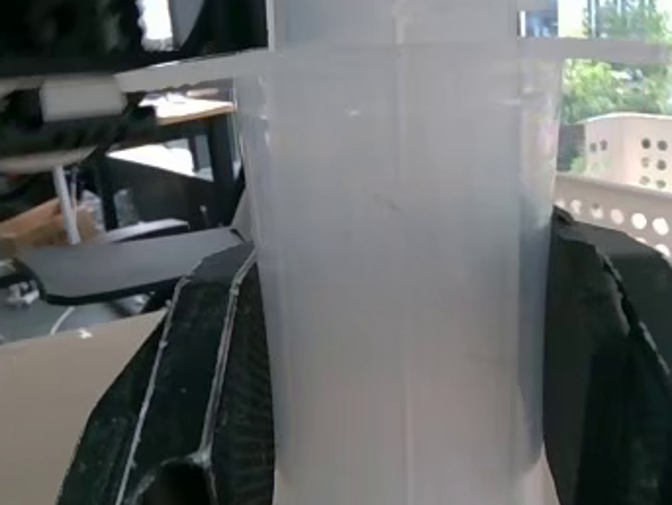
pixel (451,247) range from camera	8.2 cm
pixel (473,273) range from camera	8.3 cm
pixel (106,132) range from camera	16.9 cm
pixel (271,251) range from camera	8.5 cm
pixel (457,486) range from camera	9.1 cm
